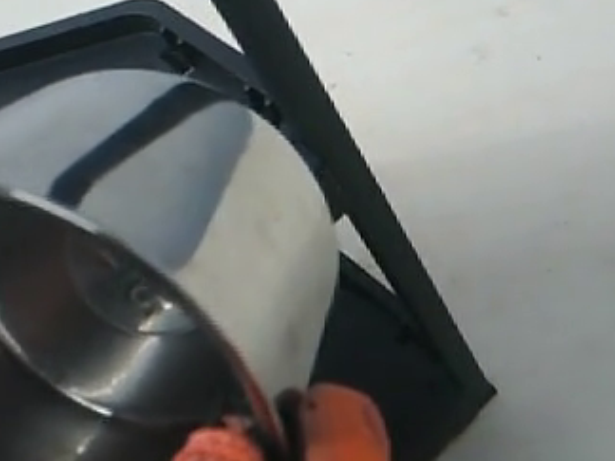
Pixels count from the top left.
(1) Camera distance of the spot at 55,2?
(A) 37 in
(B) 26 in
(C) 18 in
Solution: (B) 26 in
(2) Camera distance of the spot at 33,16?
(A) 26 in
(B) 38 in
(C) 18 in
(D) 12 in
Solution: (A) 26 in
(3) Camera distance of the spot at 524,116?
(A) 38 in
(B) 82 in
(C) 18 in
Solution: (C) 18 in
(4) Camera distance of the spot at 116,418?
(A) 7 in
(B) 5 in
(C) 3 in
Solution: (A) 7 in
